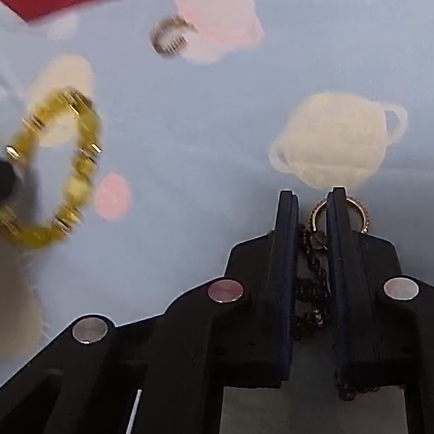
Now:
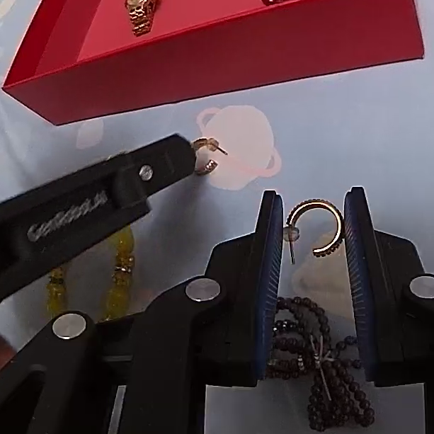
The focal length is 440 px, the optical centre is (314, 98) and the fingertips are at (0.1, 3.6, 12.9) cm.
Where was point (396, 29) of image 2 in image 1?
out of view
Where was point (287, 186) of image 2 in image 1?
[268, 53]
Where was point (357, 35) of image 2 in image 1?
out of view
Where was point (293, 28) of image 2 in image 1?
out of view
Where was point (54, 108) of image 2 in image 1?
[29, 2]
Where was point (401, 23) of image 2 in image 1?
out of view
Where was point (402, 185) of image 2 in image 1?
[393, 47]
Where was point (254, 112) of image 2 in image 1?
out of view
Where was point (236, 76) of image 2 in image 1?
out of view
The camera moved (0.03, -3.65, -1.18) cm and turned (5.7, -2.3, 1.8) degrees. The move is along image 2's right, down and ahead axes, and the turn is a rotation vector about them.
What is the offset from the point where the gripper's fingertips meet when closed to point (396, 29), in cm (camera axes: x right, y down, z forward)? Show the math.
Match in image 1: out of view, so can't triangulate
Estimated depth: about 17.3 cm
Right of the camera = (x - centre x) * depth / focal length = (396 - 314) * 17.3 / 440 = 3.2 cm
Down from the camera = (y - centre y) * depth / focal length = (29 - 98) * 17.3 / 440 = -2.7 cm
Offset = (right, down, depth) - fingertips = (3.2, -2.7, 17.3) - (0.1, 3.6, 12.9) = (3.1, -6.3, 4.4) cm
Between the fingers? no
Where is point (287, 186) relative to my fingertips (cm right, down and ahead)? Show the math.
Match in image 1: (268, 53)
Lens distortion: small
Corrected for the turn = (268, 53) rotated by (-5.7, 2.3, -1.8) degrees = (285, 98)
Shift in y = 98 - 186 = -88 px
Pixels from centre = 98 - 98 = 0 px
Depth = (focal length * move down - pixels from centre * move ahead) / shift = (440 * (-3.65) - 0 * (-1.18)) / (-88) = (-1606 - 0) / (-88) = -1606 / (-88) = 18.2 cm
Right of the camera = (x - centre x) * depth / focal length = (287 - 314) * 18.2 / 440 = -1.1 cm
Down from the camera = (y - centre y) * depth / focal length = (186 - 98) * 18.2 / 440 = 3.6 cm
Offset = (right, down, depth) - fingertips = (-1.1, 3.6, 18.2) - (0.1, 3.6, 12.9) = (-1.2, 0.0, 5.3) cm
Between the fingers? no
